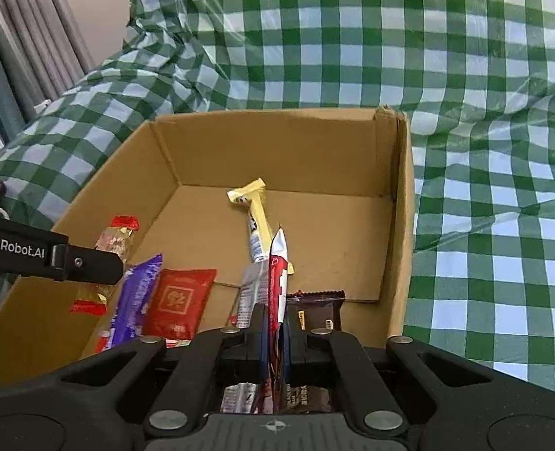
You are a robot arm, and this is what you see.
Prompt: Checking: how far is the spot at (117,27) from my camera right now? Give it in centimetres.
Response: Approximately 78.4 centimetres.

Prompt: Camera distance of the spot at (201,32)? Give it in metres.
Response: Somewhere near 0.526 metres.

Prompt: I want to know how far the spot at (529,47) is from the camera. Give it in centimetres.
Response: Depth: 36.3 centimetres.

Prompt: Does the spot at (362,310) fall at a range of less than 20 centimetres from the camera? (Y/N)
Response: N

